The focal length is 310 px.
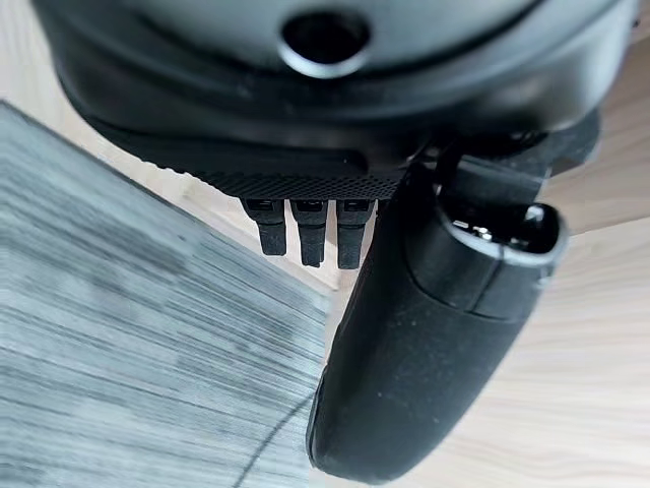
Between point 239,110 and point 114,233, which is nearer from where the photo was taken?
point 239,110

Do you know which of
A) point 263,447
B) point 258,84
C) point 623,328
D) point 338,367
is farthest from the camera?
point 263,447

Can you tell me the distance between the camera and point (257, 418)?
668mm

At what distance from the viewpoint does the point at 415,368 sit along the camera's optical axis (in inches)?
2.38

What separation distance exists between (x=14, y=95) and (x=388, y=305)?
671 millimetres

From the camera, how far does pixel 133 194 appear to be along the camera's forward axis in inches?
23.13

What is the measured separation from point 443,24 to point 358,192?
52 millimetres

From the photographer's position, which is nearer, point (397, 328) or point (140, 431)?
point (397, 328)

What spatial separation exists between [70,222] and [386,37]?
0.662m

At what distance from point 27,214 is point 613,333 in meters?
0.822

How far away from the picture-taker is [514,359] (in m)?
0.410

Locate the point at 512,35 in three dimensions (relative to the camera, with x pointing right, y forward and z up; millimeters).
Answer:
(21, 38, 26)

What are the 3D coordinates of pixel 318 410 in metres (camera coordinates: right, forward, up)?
(-0.005, 0.077, -0.039)

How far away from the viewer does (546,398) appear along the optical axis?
0.371 meters

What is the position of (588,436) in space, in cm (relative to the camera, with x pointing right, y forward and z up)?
(26.8, 33.1, -19.6)

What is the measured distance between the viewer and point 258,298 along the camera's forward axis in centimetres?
71.5

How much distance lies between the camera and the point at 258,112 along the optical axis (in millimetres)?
49

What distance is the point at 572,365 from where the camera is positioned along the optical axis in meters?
0.363

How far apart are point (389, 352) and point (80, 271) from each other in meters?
0.634

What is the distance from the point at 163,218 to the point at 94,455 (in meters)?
0.413

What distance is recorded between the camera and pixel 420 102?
0.150ft

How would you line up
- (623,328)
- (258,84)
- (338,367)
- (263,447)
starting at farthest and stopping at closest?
(263,447) → (623,328) → (338,367) → (258,84)

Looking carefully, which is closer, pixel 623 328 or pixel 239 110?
pixel 239 110
